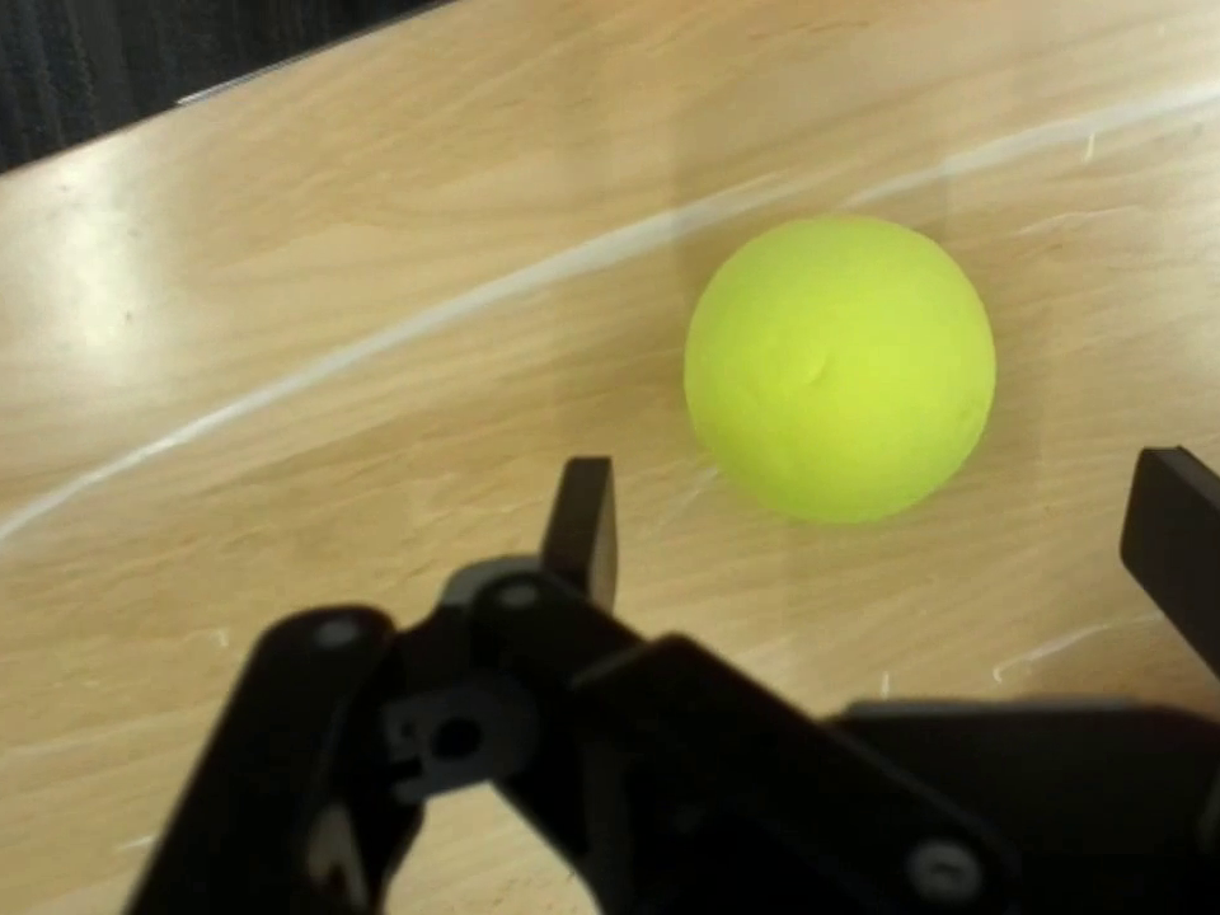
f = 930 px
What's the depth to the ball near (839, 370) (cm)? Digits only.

16.3

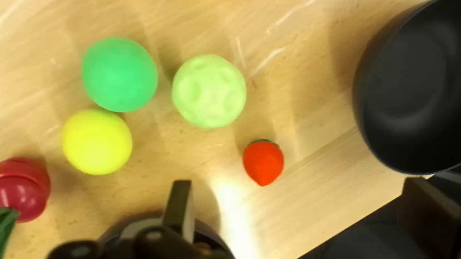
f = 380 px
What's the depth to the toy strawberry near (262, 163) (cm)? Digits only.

37.4

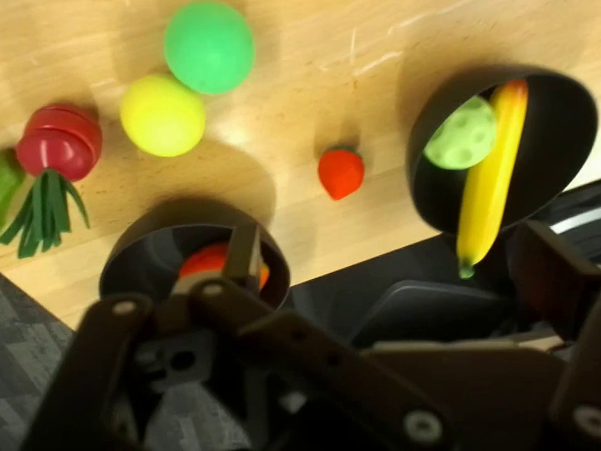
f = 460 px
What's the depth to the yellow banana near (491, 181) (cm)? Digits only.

40.1

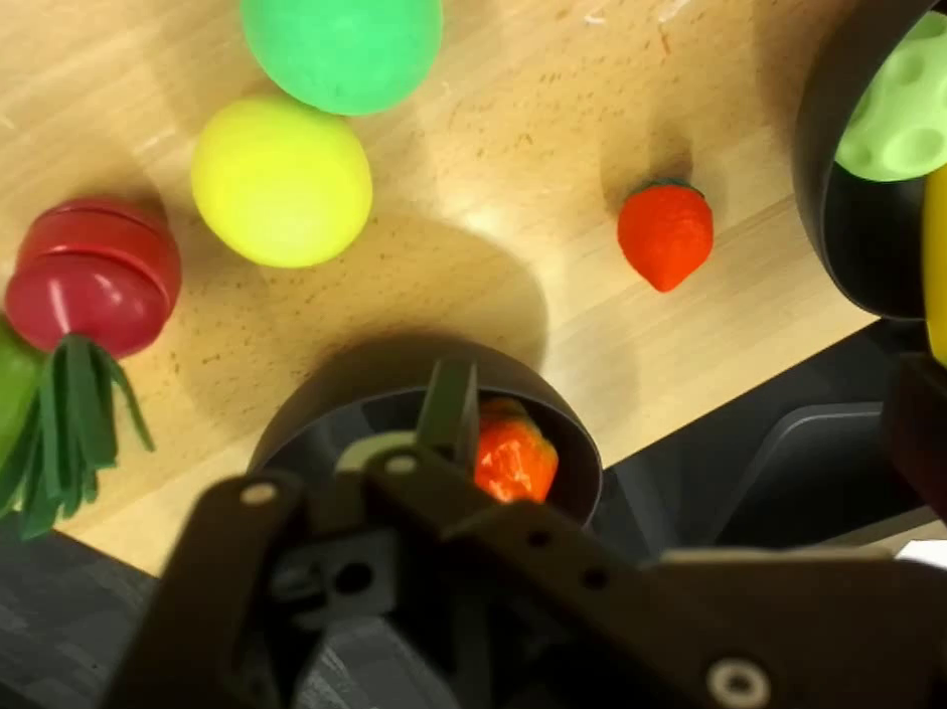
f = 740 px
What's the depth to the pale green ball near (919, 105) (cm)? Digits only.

27.2

